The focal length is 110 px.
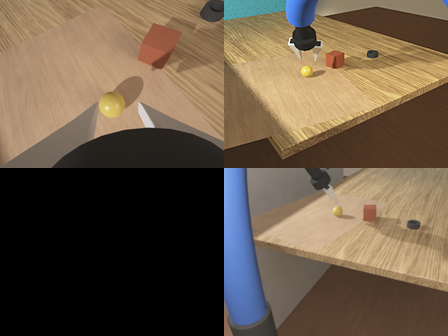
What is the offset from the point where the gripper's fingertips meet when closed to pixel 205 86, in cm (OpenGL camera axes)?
(16.3, 2.4, -7.3)

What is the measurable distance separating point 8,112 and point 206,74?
38.8 centimetres

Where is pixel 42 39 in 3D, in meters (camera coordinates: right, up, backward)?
(-0.177, 0.114, -0.285)

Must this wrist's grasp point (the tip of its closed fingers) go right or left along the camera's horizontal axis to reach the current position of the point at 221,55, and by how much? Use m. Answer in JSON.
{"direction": "right", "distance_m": 0.212}

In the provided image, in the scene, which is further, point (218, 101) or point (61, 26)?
point (61, 26)

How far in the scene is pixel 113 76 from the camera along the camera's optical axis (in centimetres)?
22.8

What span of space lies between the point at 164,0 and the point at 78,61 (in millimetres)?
276

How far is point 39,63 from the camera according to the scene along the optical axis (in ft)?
0.843

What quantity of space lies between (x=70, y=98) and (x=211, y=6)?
0.381m

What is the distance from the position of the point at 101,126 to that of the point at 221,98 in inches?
8.41

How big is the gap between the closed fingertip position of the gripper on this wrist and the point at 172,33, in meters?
0.160

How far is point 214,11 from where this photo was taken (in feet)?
0.796

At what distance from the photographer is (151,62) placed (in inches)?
8.71

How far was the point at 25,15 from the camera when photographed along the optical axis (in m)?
0.325

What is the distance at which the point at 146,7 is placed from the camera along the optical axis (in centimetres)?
29.3

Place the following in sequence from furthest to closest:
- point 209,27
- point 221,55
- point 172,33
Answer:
1. point 209,27
2. point 221,55
3. point 172,33

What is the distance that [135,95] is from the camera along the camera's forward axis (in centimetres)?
21.0

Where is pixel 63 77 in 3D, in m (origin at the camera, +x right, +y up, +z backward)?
(-0.102, 0.014, -0.238)

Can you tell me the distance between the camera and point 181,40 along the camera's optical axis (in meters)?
0.246

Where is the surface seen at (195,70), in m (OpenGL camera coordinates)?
(0.163, 0.025, -0.217)

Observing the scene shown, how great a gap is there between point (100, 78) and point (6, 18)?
0.352m

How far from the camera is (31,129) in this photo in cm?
20.4

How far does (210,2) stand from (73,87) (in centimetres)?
35.7

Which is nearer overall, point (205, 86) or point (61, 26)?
point (205, 86)

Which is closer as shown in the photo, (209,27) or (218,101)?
(218,101)

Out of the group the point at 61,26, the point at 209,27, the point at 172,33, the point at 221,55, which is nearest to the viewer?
the point at 172,33
